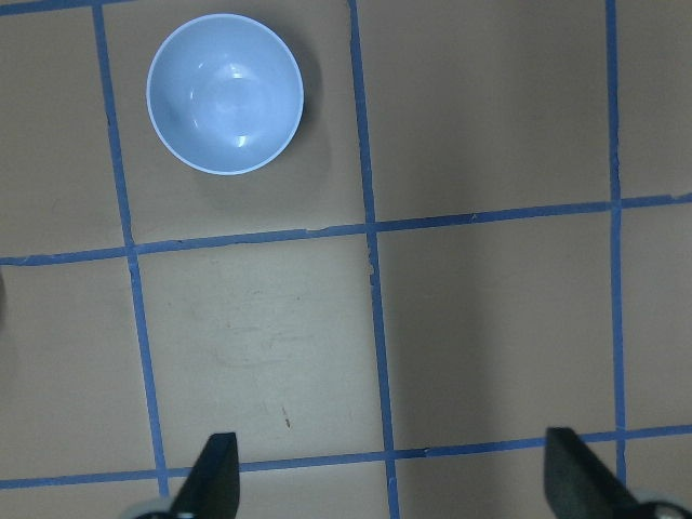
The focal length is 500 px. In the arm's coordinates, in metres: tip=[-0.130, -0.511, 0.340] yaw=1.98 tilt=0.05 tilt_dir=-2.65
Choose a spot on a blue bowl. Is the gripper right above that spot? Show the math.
Blue bowl: at (225, 93)
Going straight down, the gripper lands at: (365, 295)
Error right in the image ≈ -0.128 m
Error up in the image ≈ 0.196 m
Image right, in the arm's axes = (cos(yaw), sin(yaw)) = (cos(1.98), sin(1.98)) = (-0.398, 0.917)
Image up, in the arm's axes = (-sin(yaw), cos(yaw)) = (-0.917, -0.398)
Move = error right × image right + error up × image up = -0.128 × (-0.398, 0.917) + 0.196 × (-0.917, -0.398) = (-0.129, -0.195) m
New position = tip + move = (-0.130, -0.511) + (-0.129, -0.195) = (-0.259, -0.706) m
Length of the move = √((-0.129)² + (-0.195)²) = 0.234 m
Lined up (within 0.02 m)? 0.234 ≥ 0.02, so no
